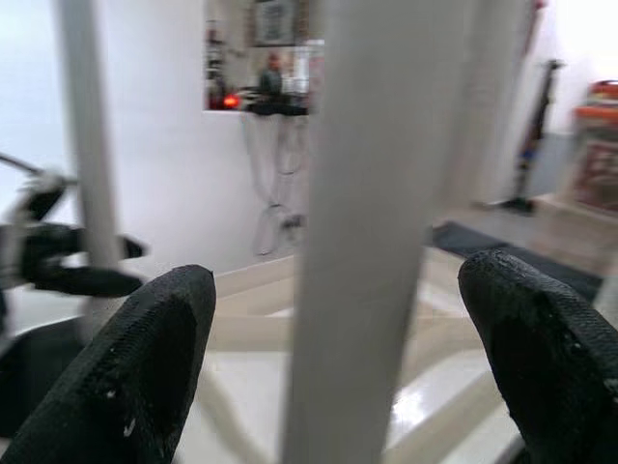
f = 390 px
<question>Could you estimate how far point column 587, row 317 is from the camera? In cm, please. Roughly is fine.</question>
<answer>Approximately 7 cm</answer>
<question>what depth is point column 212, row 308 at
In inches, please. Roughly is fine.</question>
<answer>Approximately 4 in</answer>
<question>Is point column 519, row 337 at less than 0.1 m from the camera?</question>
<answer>Yes</answer>
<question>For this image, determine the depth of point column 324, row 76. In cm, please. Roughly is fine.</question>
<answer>Approximately 8 cm</answer>
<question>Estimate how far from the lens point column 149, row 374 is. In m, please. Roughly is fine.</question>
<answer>Approximately 0.07 m</answer>
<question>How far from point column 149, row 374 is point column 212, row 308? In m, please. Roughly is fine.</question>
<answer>Approximately 0.03 m</answer>
